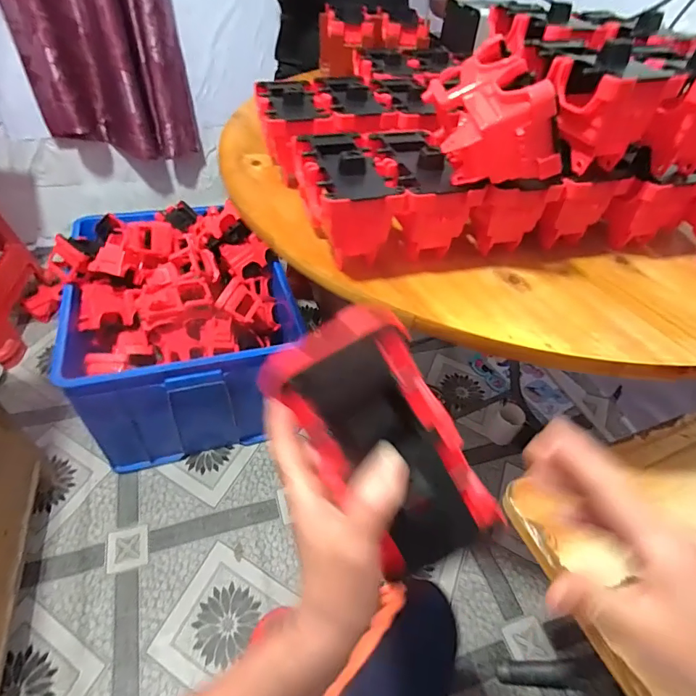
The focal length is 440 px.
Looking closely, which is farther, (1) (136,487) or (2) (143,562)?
(1) (136,487)

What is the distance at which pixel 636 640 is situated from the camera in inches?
8.22

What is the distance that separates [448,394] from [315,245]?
889 mm

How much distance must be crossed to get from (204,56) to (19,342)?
1.00 m

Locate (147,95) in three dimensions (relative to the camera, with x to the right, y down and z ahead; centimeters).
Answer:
(-58.1, -73.3, 127.1)

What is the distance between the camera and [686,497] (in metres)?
0.50

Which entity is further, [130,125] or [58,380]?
[130,125]

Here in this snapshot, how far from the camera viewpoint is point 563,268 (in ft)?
1.59

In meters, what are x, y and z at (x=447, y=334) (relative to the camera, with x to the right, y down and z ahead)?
(0.095, -0.013, 0.417)

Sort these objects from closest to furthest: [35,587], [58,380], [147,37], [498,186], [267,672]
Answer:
1. [267,672]
2. [498,186]
3. [58,380]
4. [35,587]
5. [147,37]

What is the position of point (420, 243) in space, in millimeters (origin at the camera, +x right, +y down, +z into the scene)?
(76, -108, 455)

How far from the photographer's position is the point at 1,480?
0.79 m

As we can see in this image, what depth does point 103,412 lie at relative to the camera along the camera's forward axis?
935 mm

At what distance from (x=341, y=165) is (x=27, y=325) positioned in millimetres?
1320

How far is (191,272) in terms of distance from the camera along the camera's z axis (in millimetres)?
942

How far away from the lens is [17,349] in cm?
125.5

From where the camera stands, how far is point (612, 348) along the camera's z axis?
0.40 metres

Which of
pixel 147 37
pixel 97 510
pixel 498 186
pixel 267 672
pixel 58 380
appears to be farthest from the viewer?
pixel 147 37

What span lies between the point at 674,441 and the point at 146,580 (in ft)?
3.13

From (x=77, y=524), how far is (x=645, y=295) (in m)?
1.12

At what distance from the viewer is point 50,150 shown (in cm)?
132.9

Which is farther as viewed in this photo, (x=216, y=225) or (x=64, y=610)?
(x=216, y=225)

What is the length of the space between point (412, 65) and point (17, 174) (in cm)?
127.2
